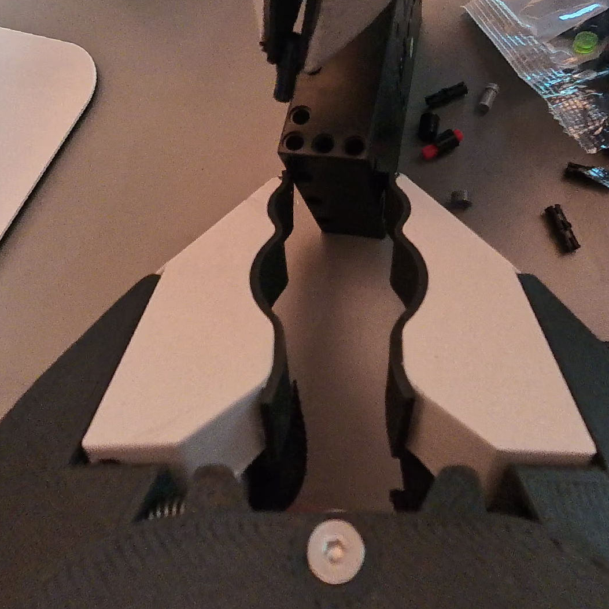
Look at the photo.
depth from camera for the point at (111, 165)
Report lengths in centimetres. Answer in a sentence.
It's about 20.0 cm away.

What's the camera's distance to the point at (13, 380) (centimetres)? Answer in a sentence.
Its depth is about 18.8 cm.

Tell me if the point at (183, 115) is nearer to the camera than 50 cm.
Yes

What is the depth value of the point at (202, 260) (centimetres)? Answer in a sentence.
That's 9.9 cm.

